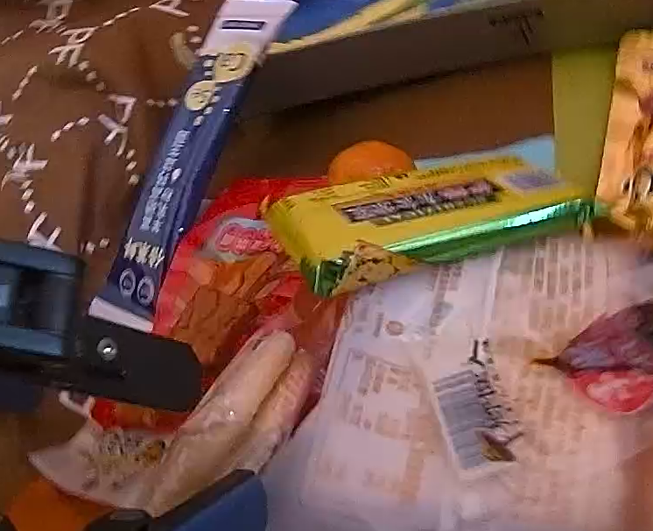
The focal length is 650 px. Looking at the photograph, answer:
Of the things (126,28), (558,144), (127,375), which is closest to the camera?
(127,375)

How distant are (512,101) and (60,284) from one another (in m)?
0.218

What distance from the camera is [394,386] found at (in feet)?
0.536

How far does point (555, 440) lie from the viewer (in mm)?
144

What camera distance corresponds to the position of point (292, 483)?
152mm

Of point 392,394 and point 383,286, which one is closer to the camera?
point 392,394

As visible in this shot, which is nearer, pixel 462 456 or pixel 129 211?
pixel 462 456

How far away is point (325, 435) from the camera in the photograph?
0.512 ft

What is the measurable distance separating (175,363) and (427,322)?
68mm

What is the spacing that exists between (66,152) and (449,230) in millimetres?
236

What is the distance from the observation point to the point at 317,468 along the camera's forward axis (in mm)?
152

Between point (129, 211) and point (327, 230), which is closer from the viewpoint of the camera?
point (327, 230)

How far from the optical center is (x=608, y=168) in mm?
227

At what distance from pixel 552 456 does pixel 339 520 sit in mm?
53

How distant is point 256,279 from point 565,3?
0.171 meters

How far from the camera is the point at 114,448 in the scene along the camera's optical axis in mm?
236

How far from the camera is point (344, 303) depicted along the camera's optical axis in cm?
18.6

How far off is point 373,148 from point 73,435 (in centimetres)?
16.8

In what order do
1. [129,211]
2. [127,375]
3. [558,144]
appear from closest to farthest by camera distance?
[127,375] < [558,144] < [129,211]

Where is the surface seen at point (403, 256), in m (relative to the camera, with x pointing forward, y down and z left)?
(0.181, -0.003, -0.022)

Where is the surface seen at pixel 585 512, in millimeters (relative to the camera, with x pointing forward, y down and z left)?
(132, 56, -58)

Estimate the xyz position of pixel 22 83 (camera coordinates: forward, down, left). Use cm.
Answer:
(37.3, -11.6, 19.9)

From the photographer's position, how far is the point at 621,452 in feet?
0.452
